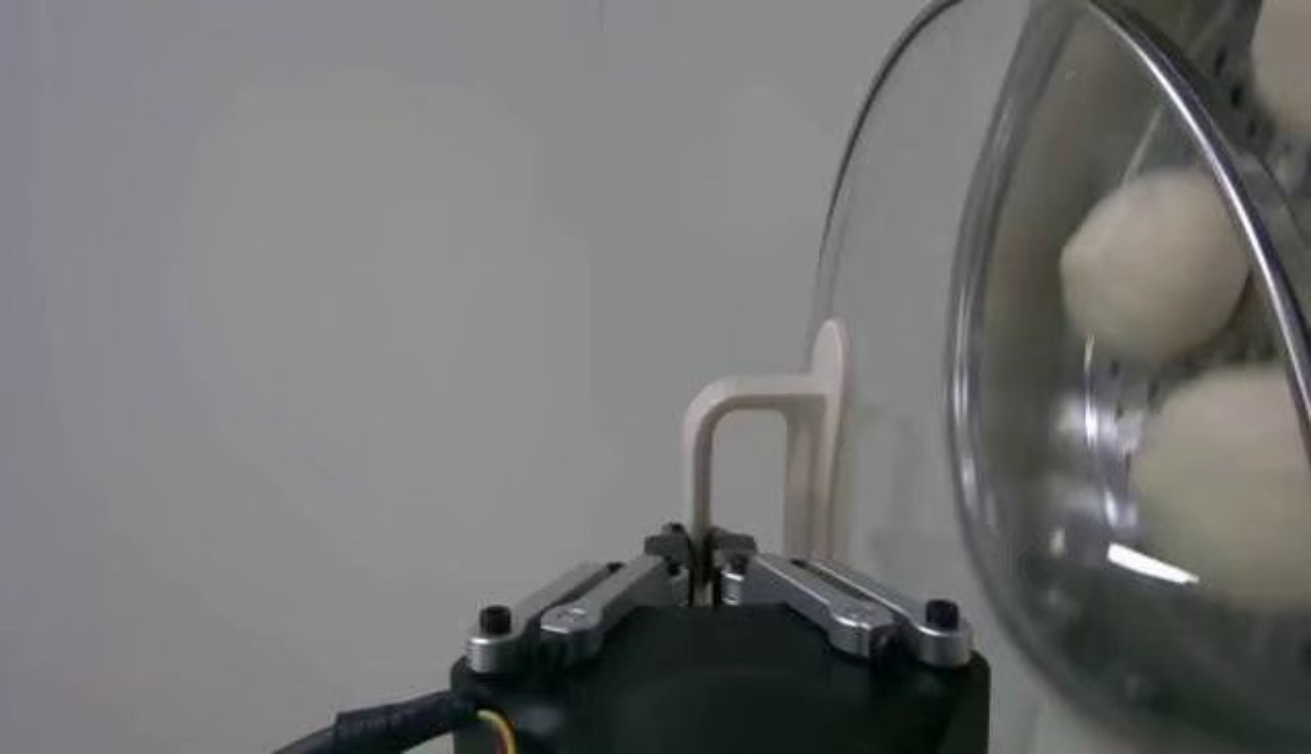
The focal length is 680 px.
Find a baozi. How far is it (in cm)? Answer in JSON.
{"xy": [1158, 257], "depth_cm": 26.1}
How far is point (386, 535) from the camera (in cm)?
61.8
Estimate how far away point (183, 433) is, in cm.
61.5
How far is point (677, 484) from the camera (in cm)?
59.8
